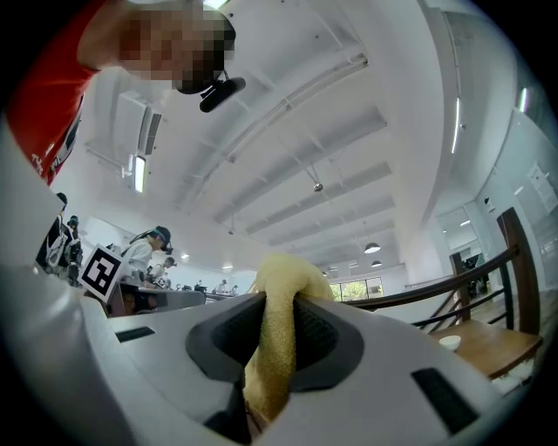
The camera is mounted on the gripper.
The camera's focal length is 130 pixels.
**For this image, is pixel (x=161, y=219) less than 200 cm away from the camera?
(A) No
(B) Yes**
A

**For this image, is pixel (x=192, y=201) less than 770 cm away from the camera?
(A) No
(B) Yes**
B

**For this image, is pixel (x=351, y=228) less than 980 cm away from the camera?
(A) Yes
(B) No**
A

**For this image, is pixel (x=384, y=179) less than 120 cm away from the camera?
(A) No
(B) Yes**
A

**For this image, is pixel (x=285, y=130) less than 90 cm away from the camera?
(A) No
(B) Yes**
A

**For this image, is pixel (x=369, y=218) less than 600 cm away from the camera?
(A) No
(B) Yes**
B

